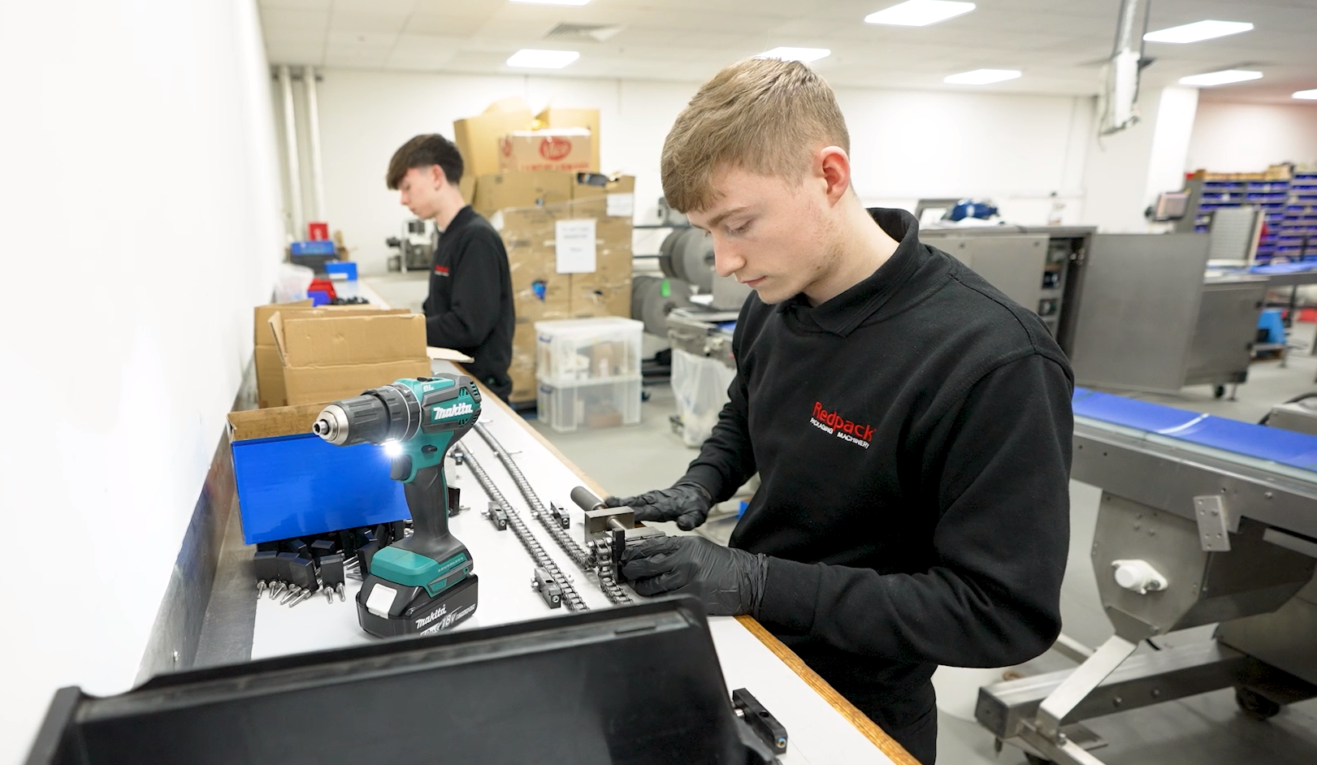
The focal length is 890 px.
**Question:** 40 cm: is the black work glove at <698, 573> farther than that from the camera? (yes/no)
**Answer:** Yes

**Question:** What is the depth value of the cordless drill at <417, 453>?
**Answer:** Approx. 90.4 cm

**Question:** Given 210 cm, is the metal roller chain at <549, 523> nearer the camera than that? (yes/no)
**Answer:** Yes

